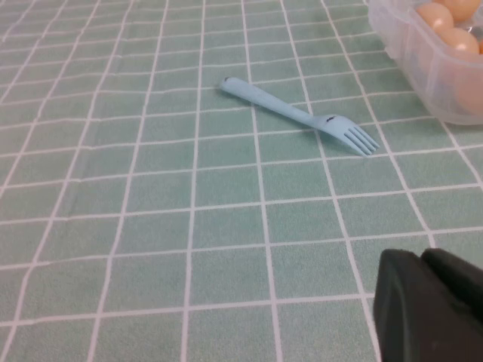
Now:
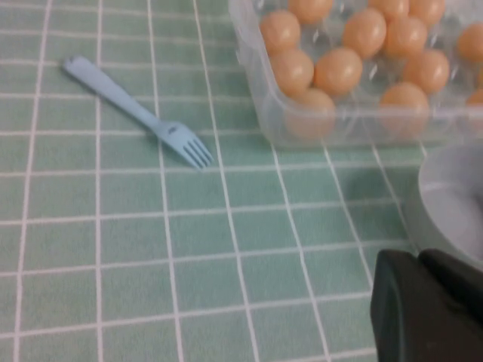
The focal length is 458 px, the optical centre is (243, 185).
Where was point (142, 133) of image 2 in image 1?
[298, 131]
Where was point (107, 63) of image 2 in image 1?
[258, 82]
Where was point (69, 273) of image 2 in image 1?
[238, 253]
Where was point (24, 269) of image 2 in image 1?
[193, 247]
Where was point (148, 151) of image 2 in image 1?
[307, 144]
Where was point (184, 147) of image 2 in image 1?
[345, 134]
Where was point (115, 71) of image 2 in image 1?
[267, 86]
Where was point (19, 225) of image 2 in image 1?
[188, 212]
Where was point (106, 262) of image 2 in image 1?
[275, 241]
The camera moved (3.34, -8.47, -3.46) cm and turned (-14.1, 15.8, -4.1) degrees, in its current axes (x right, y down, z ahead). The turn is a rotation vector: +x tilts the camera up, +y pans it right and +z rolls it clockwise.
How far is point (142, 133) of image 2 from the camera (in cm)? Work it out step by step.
Same point in image 1: (298, 131)
Lens distortion: small
Without the rotation = (298, 131) rotated by (14.1, -15.8, 4.1) degrees = (178, 9)
Shift in y = 9 - 133 = -124 px
Pixels from centre = 9 - 185 = -176 px
Depth = (focal length × move down - pixels from centre × move ahead) / shift = (458 × (-8.47) - (-176) × (-3.46)) / (-124) = (-3879.26 - 608.96) / (-124) = -4488.22 / (-124) = 36.2 cm
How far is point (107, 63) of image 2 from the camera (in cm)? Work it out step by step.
Same point in image 1: (258, 82)
Lens distortion: small
Without the rotation = (258, 82) rotated by (14.1, -15.8, 4.1) degrees = (137, -55)
Shift in y = -55 - 63 = -118 px
Pixels from centre = -55 - 185 = -240 px
Depth = (focal length × move down - pixels from centre × move ahead) / shift = (458 × (-8.47) - (-240) × (-3.46)) / (-118) = (-3879.26 - 830.4) / (-118) = -4709.66 / (-118) = 39.9 cm
